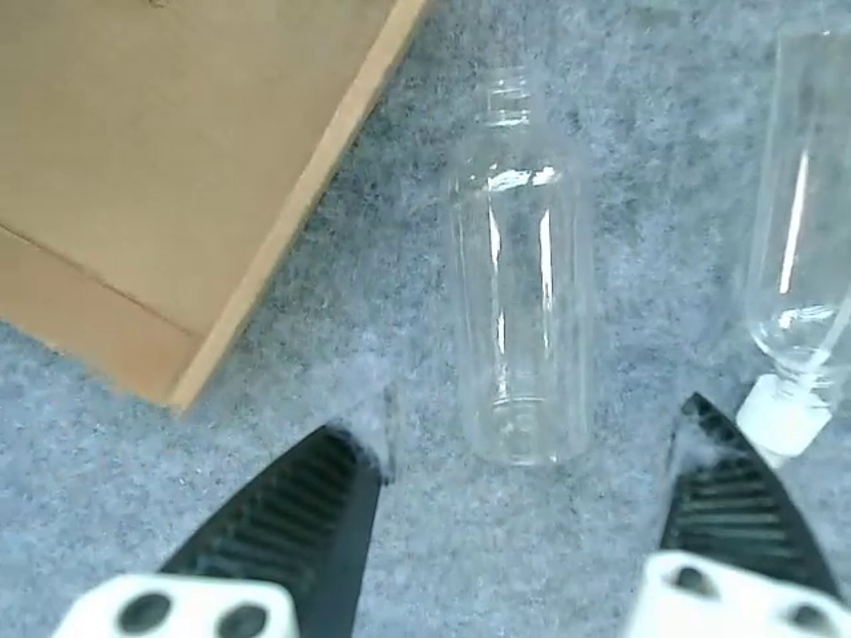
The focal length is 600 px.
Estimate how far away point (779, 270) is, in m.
0.190
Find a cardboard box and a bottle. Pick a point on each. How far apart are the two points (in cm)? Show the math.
Cardboard box: at (176, 132), depth ≈ 18.5 cm
Bottle: at (519, 215), depth ≈ 18.9 cm
Gap in the image plane ≈ 10.9 cm
Depth gap = 18.9 − 18.5 = 0.4 cm
Total distance = √(gap in the image plane² + depth gap²) = √(10.9² + 0.4²) = 10.9 cm
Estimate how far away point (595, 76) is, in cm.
17.4
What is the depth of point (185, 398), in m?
0.173
